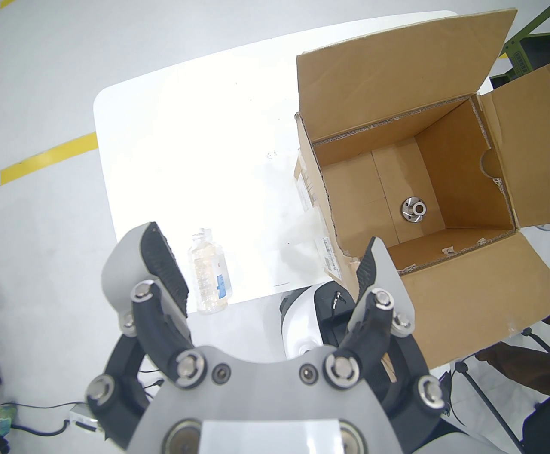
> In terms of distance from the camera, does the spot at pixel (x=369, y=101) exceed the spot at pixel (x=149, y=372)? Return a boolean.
False
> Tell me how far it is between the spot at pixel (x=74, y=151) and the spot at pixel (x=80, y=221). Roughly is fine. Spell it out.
Forty-one centimetres.
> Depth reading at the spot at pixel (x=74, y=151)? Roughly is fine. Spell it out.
One hundred twelve centimetres.
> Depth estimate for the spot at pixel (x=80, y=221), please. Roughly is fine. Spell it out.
One hundred eleven centimetres.
